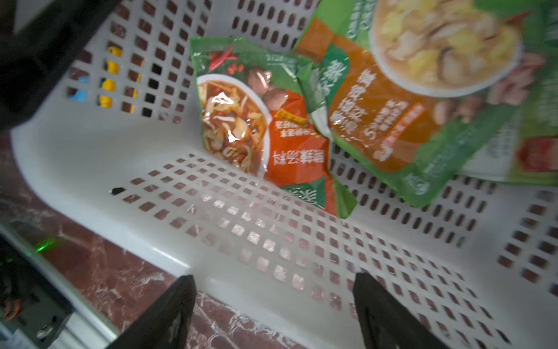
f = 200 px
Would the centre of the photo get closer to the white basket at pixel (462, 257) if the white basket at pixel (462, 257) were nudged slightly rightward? No
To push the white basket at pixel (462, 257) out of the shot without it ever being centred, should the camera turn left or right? Left
